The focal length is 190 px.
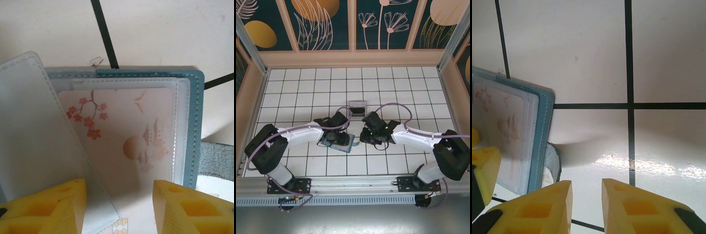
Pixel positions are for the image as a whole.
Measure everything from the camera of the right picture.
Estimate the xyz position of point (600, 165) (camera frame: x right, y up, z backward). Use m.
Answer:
(0.008, -0.035, -0.140)

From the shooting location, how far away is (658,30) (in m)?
0.11

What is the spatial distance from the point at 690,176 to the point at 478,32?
19.3 cm

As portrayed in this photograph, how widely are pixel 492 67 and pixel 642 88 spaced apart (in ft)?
0.41

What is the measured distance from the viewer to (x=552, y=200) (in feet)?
0.23

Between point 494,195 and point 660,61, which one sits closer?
point 660,61

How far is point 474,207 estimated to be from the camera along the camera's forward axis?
0.395ft

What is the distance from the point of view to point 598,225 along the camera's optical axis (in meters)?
0.15

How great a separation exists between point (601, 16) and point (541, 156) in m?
0.11

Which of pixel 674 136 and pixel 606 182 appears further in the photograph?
pixel 674 136

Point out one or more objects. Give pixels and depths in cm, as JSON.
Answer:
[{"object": "card holder", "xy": [545, 136], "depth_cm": 14.9}]

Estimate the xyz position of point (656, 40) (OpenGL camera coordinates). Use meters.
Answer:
(0.037, 0.043, -0.109)

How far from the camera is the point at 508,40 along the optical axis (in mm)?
149

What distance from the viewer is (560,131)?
148 mm

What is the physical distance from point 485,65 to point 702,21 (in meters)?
0.16

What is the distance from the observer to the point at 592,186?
147 millimetres

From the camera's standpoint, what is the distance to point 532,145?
153 millimetres

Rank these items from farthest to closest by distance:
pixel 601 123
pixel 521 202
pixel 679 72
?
pixel 601 123 → pixel 679 72 → pixel 521 202
